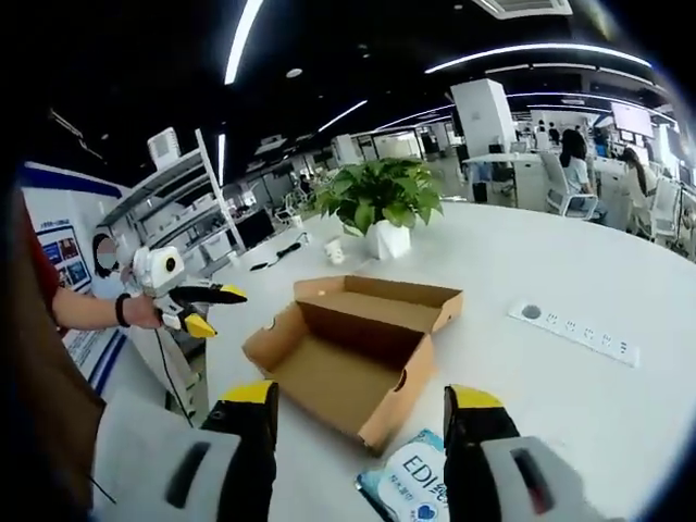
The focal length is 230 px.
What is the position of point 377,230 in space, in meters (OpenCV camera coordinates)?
(0.050, -0.139, 0.634)

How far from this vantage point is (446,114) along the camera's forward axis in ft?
14.81

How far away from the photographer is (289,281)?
788mm

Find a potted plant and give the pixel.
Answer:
(380,196)

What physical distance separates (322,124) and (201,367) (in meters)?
5.76

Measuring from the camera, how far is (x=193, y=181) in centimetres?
228.6

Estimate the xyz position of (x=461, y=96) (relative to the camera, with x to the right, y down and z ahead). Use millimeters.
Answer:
(2381, -4301, 3679)

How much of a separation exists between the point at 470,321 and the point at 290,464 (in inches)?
14.95

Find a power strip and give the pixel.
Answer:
(575,327)

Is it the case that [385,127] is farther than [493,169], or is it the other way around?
[385,127]

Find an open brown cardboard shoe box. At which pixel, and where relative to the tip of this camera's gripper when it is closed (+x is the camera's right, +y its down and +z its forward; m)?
[332, 370], offset (-0.060, 0.103, 0.248)

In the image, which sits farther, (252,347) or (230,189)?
(230,189)

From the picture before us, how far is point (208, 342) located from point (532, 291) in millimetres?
878

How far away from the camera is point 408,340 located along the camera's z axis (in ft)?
1.00

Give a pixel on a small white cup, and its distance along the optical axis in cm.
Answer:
[335,252], 76.1 cm

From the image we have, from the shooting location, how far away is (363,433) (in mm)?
188

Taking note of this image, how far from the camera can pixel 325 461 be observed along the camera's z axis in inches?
9.17

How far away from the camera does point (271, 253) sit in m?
1.20

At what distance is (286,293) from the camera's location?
0.71 m

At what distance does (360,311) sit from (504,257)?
0.41m

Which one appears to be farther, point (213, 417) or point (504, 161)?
point (504, 161)
